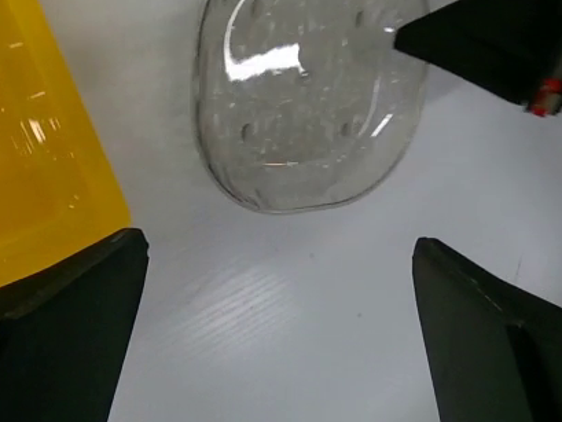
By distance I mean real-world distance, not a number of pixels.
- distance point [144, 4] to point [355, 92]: 12.1 centimeters
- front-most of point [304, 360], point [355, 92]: point [355, 92]
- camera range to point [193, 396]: 31.7 centimeters
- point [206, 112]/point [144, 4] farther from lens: point [144, 4]
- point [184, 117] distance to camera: 30.0 centimeters
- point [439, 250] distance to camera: 12.5 centimeters
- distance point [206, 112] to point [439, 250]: 15.0 centimeters
